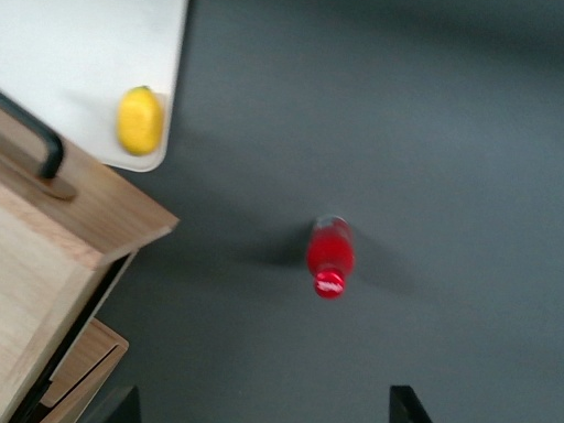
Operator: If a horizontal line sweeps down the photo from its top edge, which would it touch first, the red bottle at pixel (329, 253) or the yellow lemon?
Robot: the yellow lemon
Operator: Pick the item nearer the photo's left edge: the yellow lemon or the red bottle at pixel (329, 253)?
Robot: the yellow lemon
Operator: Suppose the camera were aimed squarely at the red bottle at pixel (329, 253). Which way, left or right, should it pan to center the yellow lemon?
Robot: left
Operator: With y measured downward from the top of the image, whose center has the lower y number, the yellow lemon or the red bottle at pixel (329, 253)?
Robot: the yellow lemon
